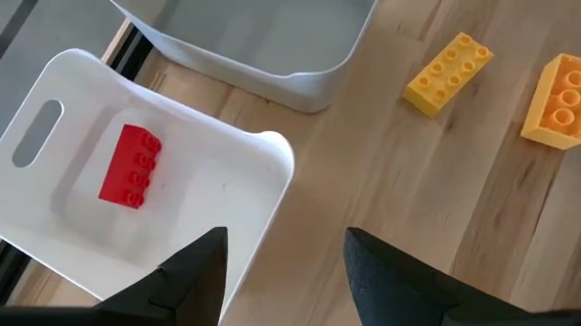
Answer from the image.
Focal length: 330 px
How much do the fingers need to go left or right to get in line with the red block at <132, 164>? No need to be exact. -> left by 11 centimetres
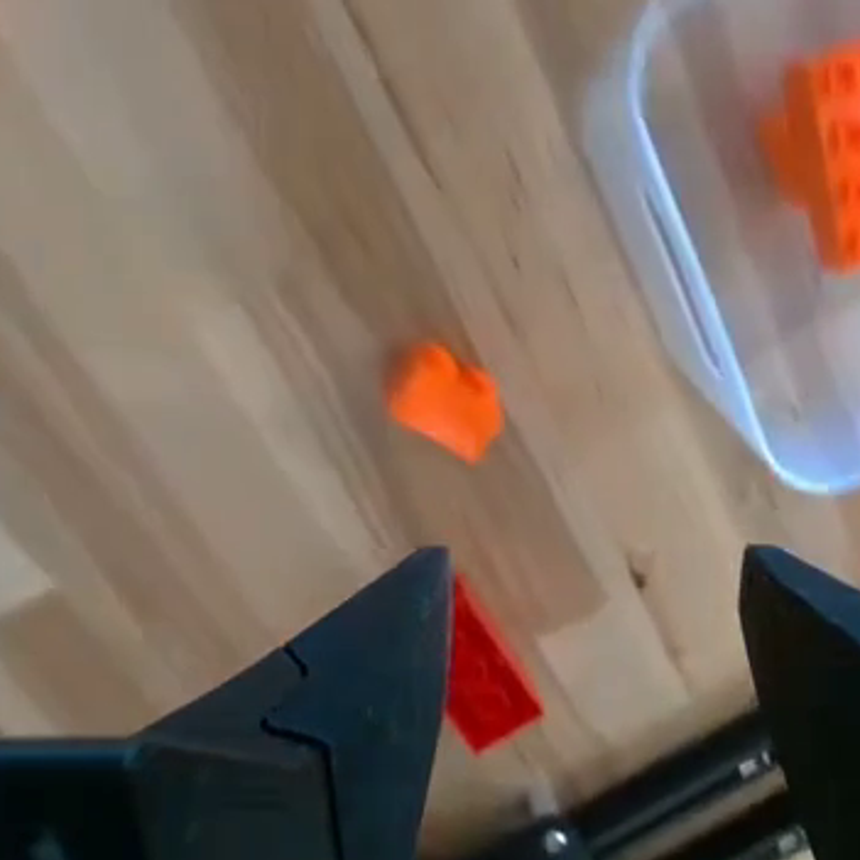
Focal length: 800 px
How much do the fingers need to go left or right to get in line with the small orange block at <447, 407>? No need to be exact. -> left by 4 centimetres
